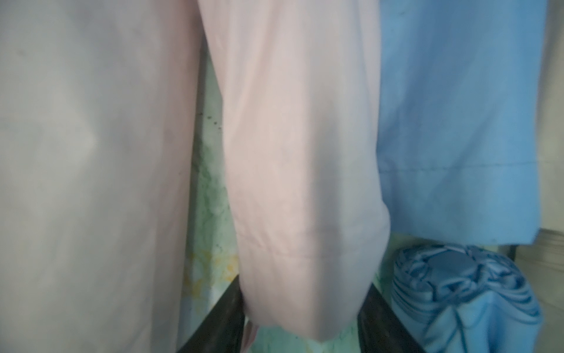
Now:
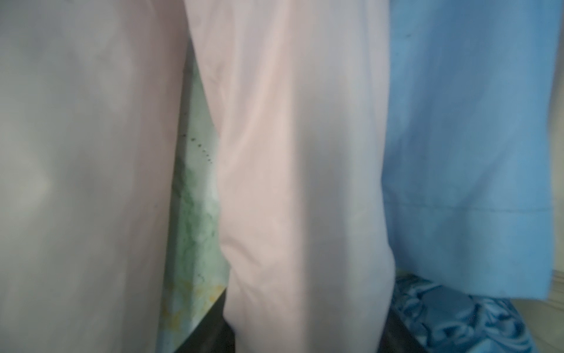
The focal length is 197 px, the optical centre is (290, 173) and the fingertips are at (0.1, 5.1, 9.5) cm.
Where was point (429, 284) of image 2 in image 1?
[434, 249]
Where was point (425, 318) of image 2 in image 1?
[431, 277]
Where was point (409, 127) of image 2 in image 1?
[404, 100]
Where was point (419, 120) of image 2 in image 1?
[416, 91]
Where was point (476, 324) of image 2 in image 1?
[479, 279]
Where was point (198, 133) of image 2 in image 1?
[213, 111]
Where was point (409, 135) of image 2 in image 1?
[404, 107]
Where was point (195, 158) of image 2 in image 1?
[212, 135]
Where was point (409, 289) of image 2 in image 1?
[415, 254]
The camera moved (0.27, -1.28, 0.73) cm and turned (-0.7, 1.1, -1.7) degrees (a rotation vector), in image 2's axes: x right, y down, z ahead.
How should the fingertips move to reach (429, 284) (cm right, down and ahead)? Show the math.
Match in image 1: (434, 249)
Lens distortion: small, but non-square pixels can throw off triangulation
Depth by eye ~ 9.9 cm
Right of the camera ~ 6.9 cm
Down from the camera ~ 5.2 cm
From the fingertips = (right, down, depth) - fingertips = (6.9, 5.2, 9.9) - (0.1, 5.1, 9.5) = (6.8, 0.1, 0.4) cm
Between the fingers? no
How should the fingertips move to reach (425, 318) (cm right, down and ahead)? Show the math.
Match in image 1: (431, 277)
Lens distortion: small
With the camera's turn undone = (431, 277) rotated by (0.7, -1.1, 1.7) degrees = (421, 277)
Parallax in y = 277 - 318 = -41 px
Pixels from centre = 277 - 173 = 104 px
Depth = (focal length * move down - pixels from centre * move ahead) / parallax = (197 * (-1.28) - 104 * 0.73) / (-41) = (-252.16 - 75.92) / (-41) = -328.08 / (-41) = 8.0 cm
Right of the camera ~ 5.5 cm
Down from the camera ~ 5.5 cm
From the fingertips = (right, down, depth) - fingertips = (5.5, 5.5, 8.0) - (0.1, 5.1, 9.5) = (5.4, 0.4, -1.5) cm
Between the fingers? no
